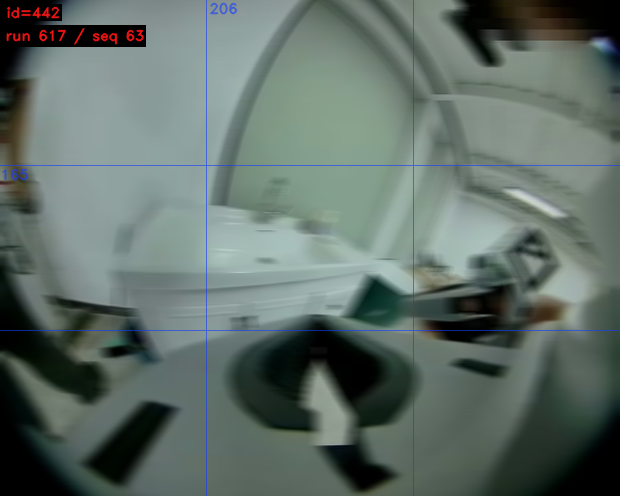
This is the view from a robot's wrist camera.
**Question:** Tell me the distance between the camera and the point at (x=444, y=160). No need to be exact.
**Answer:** roughly 176 centimetres

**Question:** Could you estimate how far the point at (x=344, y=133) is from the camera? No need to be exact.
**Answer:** roughly 98 centimetres

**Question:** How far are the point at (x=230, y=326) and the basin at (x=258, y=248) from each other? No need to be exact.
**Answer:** roughly 40 centimetres

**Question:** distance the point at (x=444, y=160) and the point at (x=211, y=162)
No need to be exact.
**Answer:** roughly 309 centimetres

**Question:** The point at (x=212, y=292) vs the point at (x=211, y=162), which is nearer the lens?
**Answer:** the point at (x=212, y=292)

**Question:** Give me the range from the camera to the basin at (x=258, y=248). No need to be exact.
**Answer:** roughly 77 centimetres

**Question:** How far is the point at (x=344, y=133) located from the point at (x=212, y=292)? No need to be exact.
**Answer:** roughly 128 centimetres

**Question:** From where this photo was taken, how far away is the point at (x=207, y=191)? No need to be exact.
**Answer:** roughly 64 centimetres

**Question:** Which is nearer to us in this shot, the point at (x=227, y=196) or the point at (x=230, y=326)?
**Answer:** the point at (x=230, y=326)

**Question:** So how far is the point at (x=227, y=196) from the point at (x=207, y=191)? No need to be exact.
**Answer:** roughly 18 centimetres

